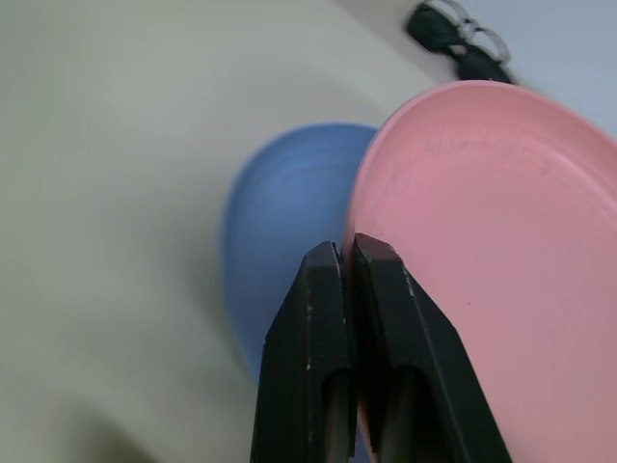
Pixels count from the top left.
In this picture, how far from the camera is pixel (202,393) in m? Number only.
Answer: 0.135
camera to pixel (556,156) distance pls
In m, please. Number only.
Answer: 0.179
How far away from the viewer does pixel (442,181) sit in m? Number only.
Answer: 0.149
